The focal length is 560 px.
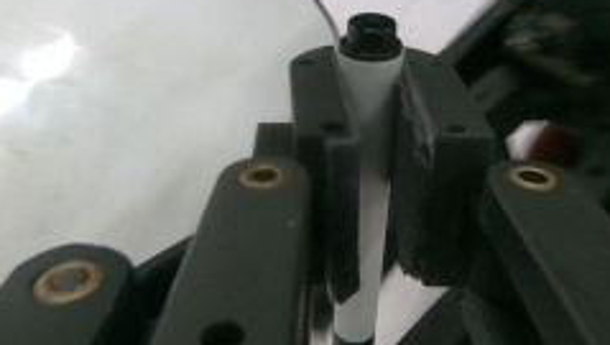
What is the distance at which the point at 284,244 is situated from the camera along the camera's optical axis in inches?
2.65

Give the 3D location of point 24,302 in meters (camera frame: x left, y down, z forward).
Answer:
(0.031, 0.014, 0.063)

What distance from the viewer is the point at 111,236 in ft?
0.646

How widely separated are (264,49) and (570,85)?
15.6cm

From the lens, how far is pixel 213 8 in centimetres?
25.1

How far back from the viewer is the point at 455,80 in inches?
3.91

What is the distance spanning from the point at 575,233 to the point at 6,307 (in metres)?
0.066

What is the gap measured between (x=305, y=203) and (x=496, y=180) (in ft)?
0.091

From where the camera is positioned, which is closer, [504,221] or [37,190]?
[504,221]

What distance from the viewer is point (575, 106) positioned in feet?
0.473

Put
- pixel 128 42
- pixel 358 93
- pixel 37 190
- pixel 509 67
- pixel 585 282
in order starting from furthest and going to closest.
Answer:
pixel 128 42 > pixel 37 190 > pixel 509 67 > pixel 358 93 > pixel 585 282

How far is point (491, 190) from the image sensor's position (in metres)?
0.076

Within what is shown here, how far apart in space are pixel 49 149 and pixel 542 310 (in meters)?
0.173

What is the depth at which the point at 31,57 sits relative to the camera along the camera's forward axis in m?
0.194

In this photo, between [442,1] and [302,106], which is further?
[442,1]

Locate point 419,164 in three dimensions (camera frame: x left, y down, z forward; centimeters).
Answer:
(-1.9, -0.1, 9.1)

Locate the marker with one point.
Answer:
[368, 149]

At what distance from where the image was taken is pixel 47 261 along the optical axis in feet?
0.228
